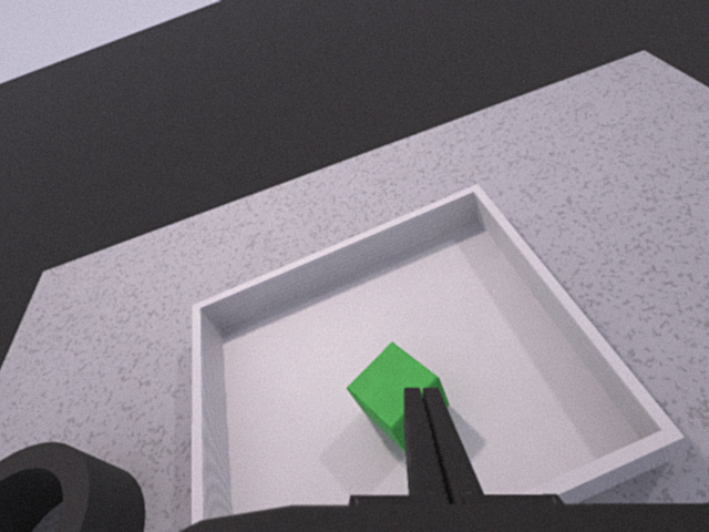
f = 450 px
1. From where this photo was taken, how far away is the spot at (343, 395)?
11.8 inches
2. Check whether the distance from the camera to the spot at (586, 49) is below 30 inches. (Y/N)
N
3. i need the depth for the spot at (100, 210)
84.1 inches
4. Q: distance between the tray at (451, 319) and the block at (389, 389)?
3.3 inches
